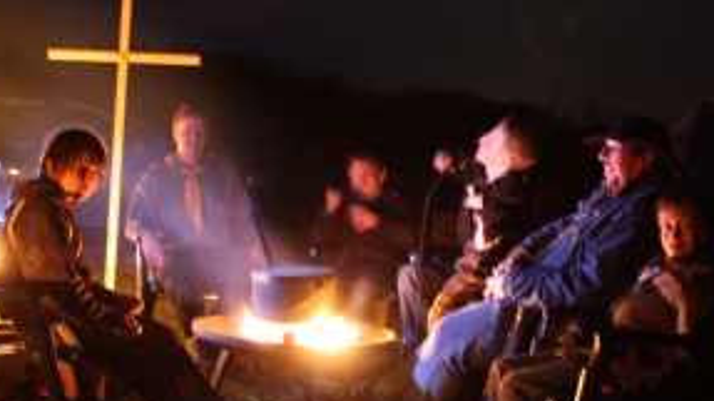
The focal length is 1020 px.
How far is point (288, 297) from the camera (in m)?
3.730
